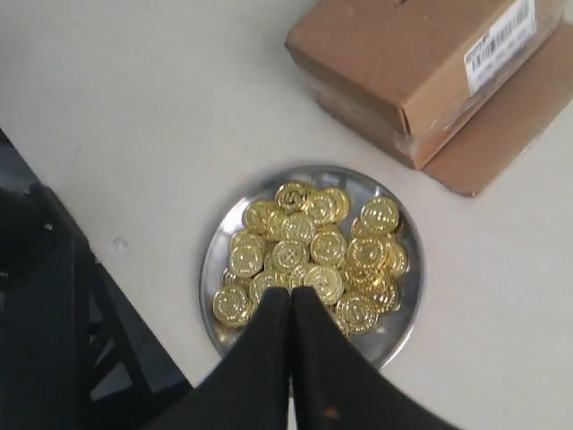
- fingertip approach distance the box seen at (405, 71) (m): 0.230
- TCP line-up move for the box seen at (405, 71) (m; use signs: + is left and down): [-0.088, -0.047]
